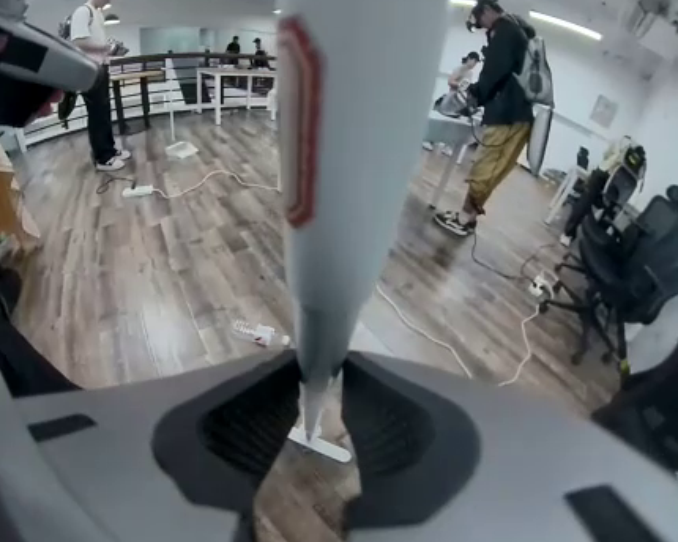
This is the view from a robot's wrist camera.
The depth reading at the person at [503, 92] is 1.03 metres.
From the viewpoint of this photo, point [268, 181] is 1.74 metres away.
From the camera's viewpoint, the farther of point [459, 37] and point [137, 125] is point [459, 37].
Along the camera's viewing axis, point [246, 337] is 0.88 metres out.
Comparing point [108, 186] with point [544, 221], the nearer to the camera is point [108, 186].
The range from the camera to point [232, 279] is 1.05 metres.
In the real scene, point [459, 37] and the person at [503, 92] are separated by 5.09 metres, point to point.
